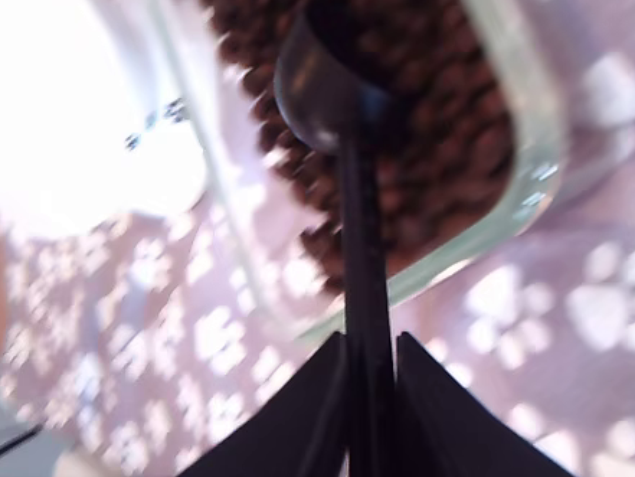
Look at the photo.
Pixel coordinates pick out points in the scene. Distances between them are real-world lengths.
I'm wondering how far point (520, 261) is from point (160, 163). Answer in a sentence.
I'd say 196mm.
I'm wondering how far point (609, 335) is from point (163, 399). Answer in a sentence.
I'd say 291mm.
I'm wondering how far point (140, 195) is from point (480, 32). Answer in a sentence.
I'd say 231mm.
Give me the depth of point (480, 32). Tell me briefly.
Close to 155mm.
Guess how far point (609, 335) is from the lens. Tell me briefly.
Roughly 187mm from the viewpoint.
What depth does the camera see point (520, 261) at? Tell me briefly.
Approximately 207mm.
